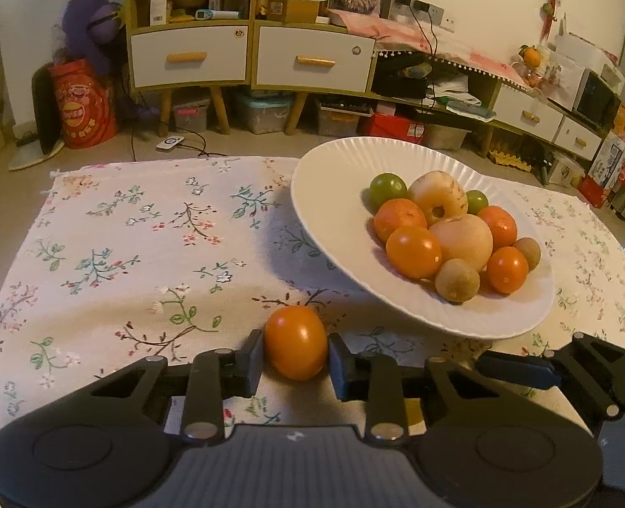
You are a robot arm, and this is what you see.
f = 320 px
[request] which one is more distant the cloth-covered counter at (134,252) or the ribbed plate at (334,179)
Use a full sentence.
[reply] Of the cloth-covered counter at (134,252) and the ribbed plate at (334,179), the more remote from the camera is the ribbed plate.
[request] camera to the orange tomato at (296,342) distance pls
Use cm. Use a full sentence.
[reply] From the lens, the orange tomato at (296,342) is about 13.9 cm away.
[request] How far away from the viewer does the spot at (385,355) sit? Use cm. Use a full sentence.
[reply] The depth of the spot at (385,355) is 10.4 cm.
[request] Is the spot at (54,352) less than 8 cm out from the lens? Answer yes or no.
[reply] no
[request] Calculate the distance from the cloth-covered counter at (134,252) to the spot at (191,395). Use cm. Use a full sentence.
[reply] Measured in 3D, the distance from the cloth-covered counter at (134,252) to the spot at (191,395) is 14.9 cm.
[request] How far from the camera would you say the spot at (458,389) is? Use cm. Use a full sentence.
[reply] The camera sees the spot at (458,389) at a depth of 7.9 cm.
